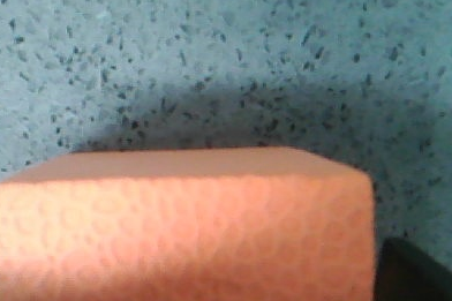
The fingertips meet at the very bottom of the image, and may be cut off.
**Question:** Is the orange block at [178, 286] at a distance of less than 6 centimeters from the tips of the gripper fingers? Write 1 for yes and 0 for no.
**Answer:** 1

